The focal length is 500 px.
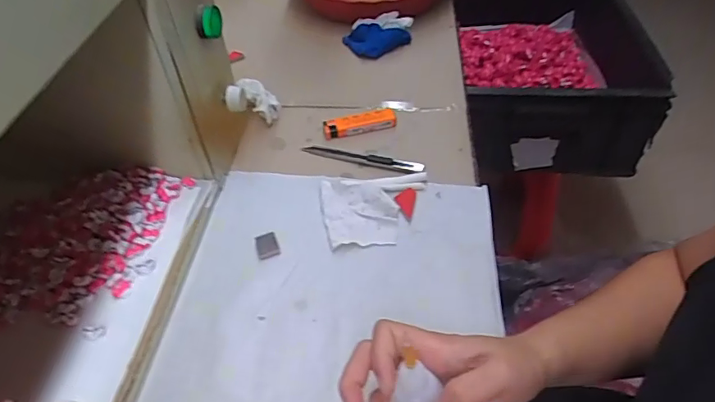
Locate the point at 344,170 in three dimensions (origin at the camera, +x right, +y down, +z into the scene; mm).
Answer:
(-13, -32, 512)

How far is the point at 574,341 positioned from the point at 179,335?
28.5cm

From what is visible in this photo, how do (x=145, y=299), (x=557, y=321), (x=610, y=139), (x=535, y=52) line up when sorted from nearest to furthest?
(x=557, y=321), (x=145, y=299), (x=610, y=139), (x=535, y=52)

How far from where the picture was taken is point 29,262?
401 millimetres

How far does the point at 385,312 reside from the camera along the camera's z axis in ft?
1.29

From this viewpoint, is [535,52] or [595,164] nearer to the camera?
[595,164]

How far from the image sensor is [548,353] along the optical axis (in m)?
0.31

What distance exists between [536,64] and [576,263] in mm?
421

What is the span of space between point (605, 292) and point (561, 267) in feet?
2.30

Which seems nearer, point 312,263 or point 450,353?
point 450,353

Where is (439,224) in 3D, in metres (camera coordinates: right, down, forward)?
(0.076, 0.021, 0.457)

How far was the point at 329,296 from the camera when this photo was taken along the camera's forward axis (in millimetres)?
405

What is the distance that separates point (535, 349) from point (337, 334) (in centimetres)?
14.4

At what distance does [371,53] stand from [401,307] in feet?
1.21

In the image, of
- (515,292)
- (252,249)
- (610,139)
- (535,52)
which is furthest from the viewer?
(515,292)

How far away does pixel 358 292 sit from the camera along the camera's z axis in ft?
1.33

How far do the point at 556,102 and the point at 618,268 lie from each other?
469 millimetres

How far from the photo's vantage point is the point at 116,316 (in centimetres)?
38.7

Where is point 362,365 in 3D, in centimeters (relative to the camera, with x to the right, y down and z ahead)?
(0.3, 10.0, 30.3)

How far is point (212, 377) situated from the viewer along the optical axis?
1.188 feet

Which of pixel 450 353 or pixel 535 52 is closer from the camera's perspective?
pixel 450 353

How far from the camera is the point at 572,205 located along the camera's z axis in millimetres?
1427

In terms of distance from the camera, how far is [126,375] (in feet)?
1.15
